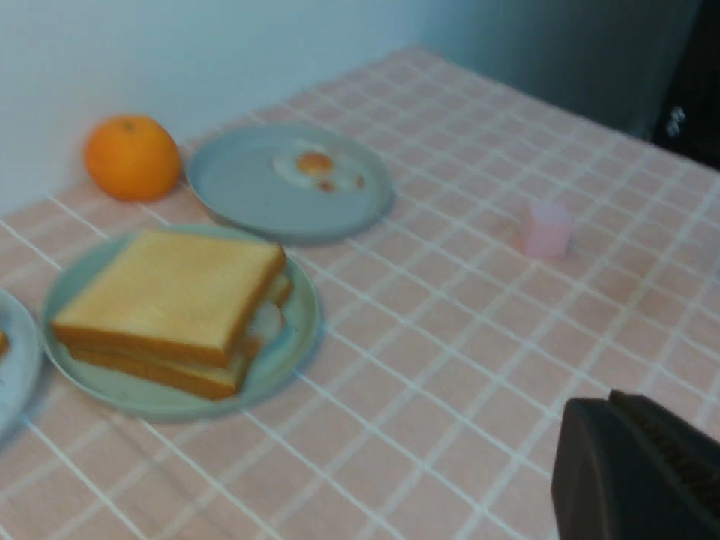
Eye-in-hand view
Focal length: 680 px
### Seen from the camera, which is farther off, the point at [409, 515] or the point at [493, 310]?
point at [493, 310]

### Seen from the camera, which is farther off, the point at [332, 200] or the point at [468, 508]?
point at [332, 200]

### Estimate how far from the lens the point at [287, 353] is. Give it in centimeters.
47.4

### Is the point at [493, 424] more than 80 cm from where the picture was taken? Answer yes or no.
no

### What's the straight distance from the point at [409, 515] over to the point at [332, 200]? Give it in centimeters.
32.1

### distance the point at [287, 353] and the point at [468, 508]
Give it in centimeters.
15.9

### Check whether the distance from the camera to the point at [230, 369] is below 23 cm. Answer yes or no.
no

